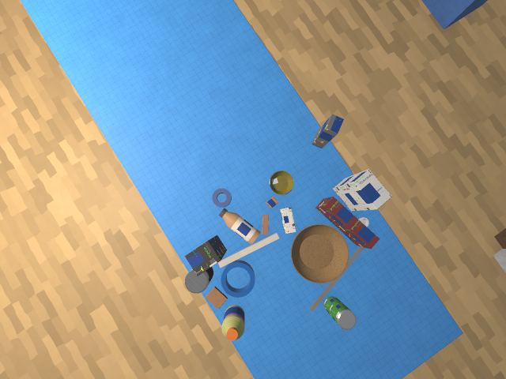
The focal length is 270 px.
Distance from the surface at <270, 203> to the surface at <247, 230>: 110 mm
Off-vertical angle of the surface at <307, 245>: 90 degrees
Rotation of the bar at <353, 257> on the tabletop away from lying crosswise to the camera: 49 degrees
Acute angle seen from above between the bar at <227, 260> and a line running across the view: 26 degrees
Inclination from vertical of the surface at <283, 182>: 88 degrees
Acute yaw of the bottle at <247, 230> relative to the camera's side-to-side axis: 37 degrees
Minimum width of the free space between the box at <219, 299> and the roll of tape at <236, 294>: 20 mm
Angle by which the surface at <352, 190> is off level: 90 degrees
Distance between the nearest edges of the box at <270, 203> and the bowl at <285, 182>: 16 mm
